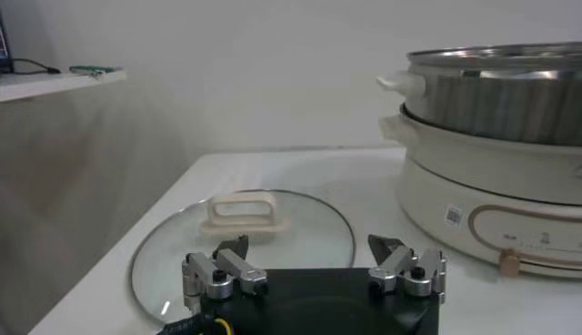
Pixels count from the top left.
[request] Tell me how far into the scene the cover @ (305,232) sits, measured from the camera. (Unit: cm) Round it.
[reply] 41 cm from the camera.
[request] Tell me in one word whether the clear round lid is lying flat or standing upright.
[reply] Flat
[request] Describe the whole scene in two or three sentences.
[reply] A clear round lid with a beige handle rests on a white tabletop against a pale wall. To its right stands a cream-coloured electric cooker with a metal pot stacked on top. A black gripper with two metal-jointed fingers is in the foreground, and part of a white shelf shows at the upper left.
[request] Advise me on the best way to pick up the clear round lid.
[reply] Grip its raised handle and lift gently.
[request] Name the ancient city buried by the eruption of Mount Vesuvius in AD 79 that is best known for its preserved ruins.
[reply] Pompeii
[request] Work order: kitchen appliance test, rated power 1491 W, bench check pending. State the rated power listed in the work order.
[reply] The rated power listed is 1491 W.
